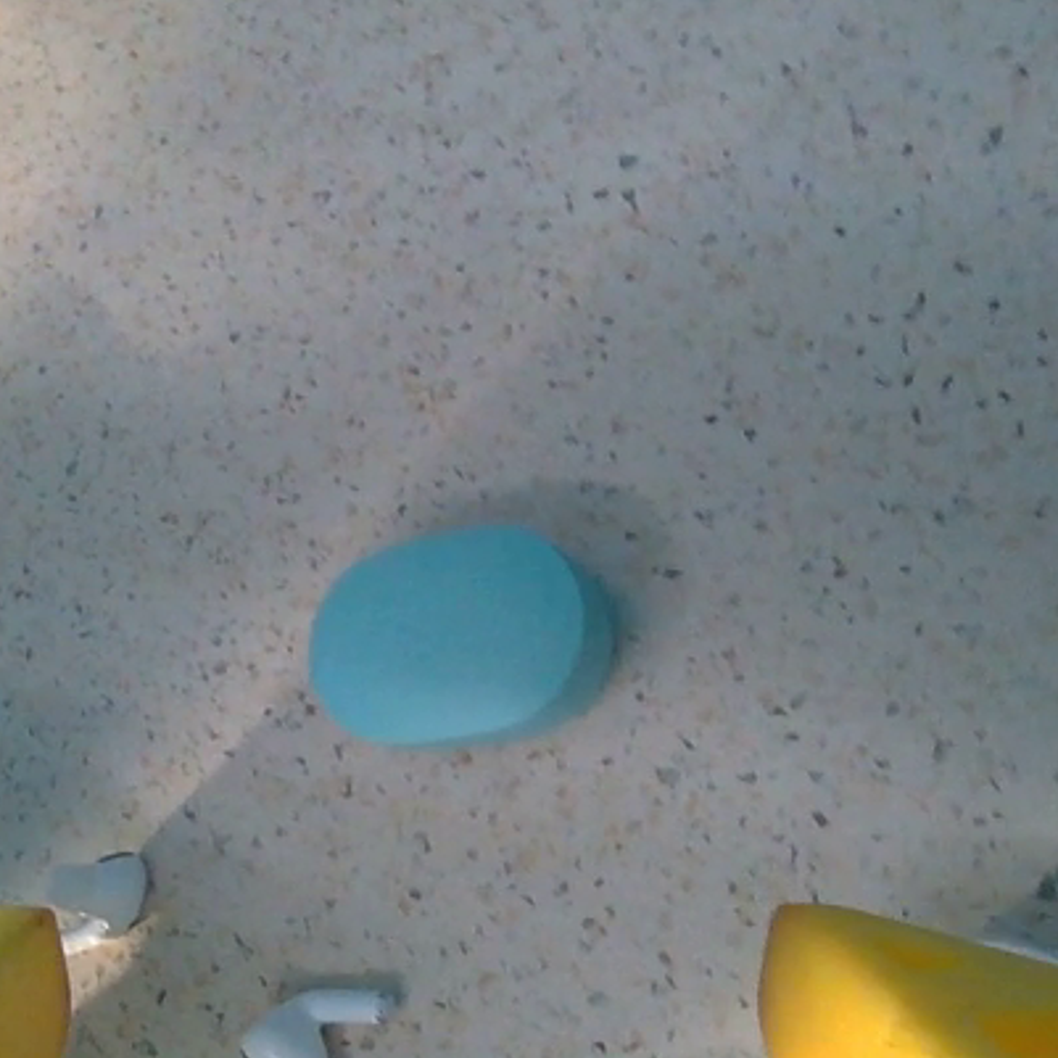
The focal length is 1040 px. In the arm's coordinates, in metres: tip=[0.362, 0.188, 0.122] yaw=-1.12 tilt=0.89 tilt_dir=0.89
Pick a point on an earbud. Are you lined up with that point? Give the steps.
Earbud: pixel (310, 1038)
Spot straight below the gripper: (698, 937)
Error right in the picture ≈ -0.079 m
Error up in the picture ≈ -0.018 m
Picture right, in the arm's axes = (cos(yaw), sin(yaw)) = (cos(-1.12), sin(-1.12)) = (0.436, -0.900)
Picture up, in the arm's axes = (-sin(yaw), cos(yaw)) = (0.900, 0.436)
Move = error right × picture right + error up × picture up = -0.079 × (0.436, -0.900) + (-0.018) × (0.900, 0.436) = (-0.051, 0.063) m
Target = tip + move = (0.362, 0.188) + (-0.051, 0.063) = (0.311, 0.251) m
Distance to move = √((-0.051)² + 0.063²) = 0.081 m
Lined up (within 0.02 m)? 0.081 ≥ 0.02, so no
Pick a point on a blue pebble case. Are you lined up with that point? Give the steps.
Blue pebble case: pixel (460, 634)
Spot straight below the gripper: (698, 937)
Error right in the picture ≈ -0.032 m
Error up in the picture ≈ 0.055 m
Picture right, in the arm's axes = (cos(yaw), sin(yaw)) = (cos(-1.12), sin(-1.12)) = (0.436, -0.900)
Picture up, in the arm's axes = (-sin(yaw), cos(yaw)) = (0.900, 0.436)
Move = error right × picture right + error up × picture up = -0.032 × (0.436, -0.900) + 0.055 × (0.900, 0.436) = (0.036, 0.053) m
Target = tip + move = (0.362, 0.188) + (0.036, 0.053) = (0.398, 0.241) m
Distance to move = √(0.036² + 0.053²) = 0.064 m
Lined up (within 0.02 m)? 0.064 ≥ 0.02, so no
